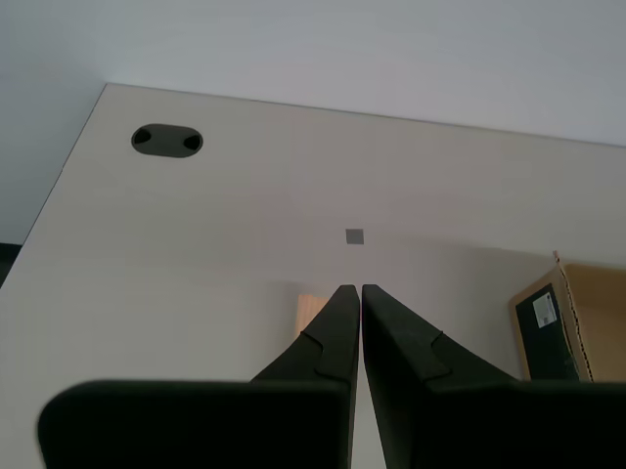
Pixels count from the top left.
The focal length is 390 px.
The z-distance from the camera to the surface at (599, 205) is 570 millimetres.
The z-distance from the camera to the surface at (489, 317) is 464 millimetres.
The z-distance from the camera to the surface at (382, 34) is 507 millimetres.
The z-distance from the camera to the surface at (316, 57) is 535 millimetres.
The z-distance from the camera to the surface at (362, 254) is 490 millimetres.
The z-distance from the camera to the surface at (512, 322) is 459 millimetres.
Measured from the camera, the surface at (557, 324) is 381 millimetres away.
